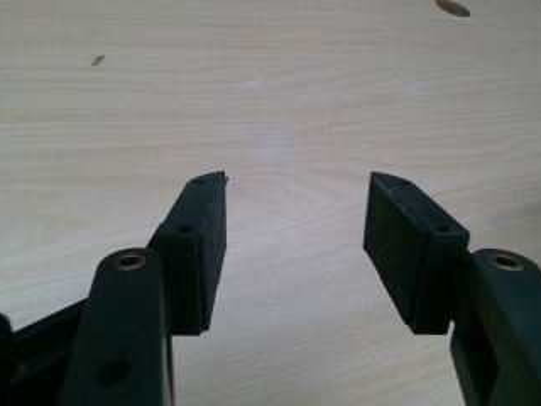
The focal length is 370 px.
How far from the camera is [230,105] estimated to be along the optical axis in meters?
0.266

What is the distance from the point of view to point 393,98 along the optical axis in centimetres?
31.5

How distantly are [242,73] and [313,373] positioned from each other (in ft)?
0.742

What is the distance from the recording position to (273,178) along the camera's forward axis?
0.756 ft

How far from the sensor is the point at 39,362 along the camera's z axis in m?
0.061

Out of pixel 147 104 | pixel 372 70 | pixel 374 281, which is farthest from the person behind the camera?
pixel 372 70

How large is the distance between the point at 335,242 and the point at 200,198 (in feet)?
0.424

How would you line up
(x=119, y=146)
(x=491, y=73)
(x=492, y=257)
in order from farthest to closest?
1. (x=491, y=73)
2. (x=119, y=146)
3. (x=492, y=257)

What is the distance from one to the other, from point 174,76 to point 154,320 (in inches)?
9.81

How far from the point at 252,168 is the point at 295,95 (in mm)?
90

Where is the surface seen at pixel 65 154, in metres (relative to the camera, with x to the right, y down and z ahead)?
(-0.118, -0.028, 0.210)

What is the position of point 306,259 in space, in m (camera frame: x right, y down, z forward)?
(0.020, 0.031, 0.198)

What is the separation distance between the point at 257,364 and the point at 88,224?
10.8cm

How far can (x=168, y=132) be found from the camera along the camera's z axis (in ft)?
0.776

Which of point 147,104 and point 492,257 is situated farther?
point 147,104

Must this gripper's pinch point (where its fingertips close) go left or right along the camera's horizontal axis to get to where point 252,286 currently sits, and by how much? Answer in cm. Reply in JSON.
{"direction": "left", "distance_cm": 1.9}

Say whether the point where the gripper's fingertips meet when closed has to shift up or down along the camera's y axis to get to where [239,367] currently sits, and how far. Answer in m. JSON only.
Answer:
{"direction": "down", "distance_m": 0.063}

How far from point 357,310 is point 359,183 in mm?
90

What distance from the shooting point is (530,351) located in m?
0.052

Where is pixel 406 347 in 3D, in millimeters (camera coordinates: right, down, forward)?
(67, 71, 179)

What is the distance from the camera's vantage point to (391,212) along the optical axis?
0.315 ft

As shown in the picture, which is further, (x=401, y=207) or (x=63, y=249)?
(x=63, y=249)

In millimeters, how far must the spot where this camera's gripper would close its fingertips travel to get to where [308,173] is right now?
129

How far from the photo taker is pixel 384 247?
101 millimetres

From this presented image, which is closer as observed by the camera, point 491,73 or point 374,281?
point 374,281

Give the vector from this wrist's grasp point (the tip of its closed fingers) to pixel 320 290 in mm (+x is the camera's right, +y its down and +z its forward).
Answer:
(15, 37, 75)

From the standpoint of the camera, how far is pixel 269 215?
0.212 meters
